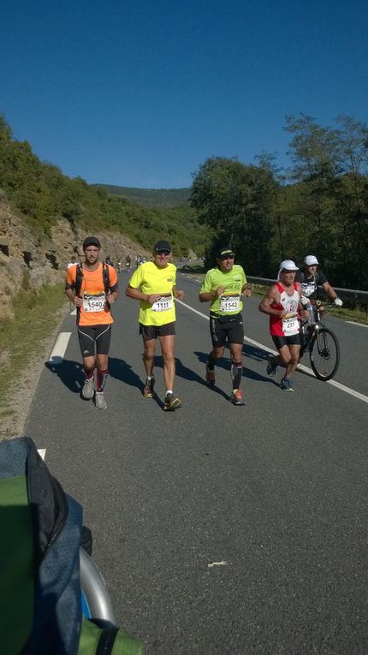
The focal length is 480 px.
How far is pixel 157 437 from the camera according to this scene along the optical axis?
16.8 ft

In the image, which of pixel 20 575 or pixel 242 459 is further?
pixel 242 459

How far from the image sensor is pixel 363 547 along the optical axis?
314 cm

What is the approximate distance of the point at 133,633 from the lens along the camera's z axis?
2418 mm

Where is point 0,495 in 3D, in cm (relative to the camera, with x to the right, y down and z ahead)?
(-62, 57, 162)

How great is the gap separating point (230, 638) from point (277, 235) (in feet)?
151

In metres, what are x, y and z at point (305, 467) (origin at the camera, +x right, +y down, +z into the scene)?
(1.11, 1.27, 4.36)

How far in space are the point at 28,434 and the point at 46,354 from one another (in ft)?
15.4

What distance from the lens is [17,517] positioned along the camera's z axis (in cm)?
154

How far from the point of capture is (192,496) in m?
3.81

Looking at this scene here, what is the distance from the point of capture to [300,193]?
34219mm

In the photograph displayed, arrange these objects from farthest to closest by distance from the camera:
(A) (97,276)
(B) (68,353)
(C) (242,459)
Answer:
(B) (68,353) > (A) (97,276) > (C) (242,459)

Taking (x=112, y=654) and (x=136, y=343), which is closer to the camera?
(x=112, y=654)

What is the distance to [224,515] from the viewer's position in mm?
3521

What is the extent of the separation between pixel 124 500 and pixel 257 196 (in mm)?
49281

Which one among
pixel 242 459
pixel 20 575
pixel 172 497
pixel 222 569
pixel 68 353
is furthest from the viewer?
pixel 68 353

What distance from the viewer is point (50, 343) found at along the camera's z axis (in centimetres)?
1108

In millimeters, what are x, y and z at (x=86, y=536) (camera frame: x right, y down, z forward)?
(-387, 825, 1896)

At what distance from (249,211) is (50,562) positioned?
51.9m

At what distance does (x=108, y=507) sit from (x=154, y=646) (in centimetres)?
140

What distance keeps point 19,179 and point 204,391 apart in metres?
33.7

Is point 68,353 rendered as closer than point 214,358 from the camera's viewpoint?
No

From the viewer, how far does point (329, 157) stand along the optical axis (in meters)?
28.8
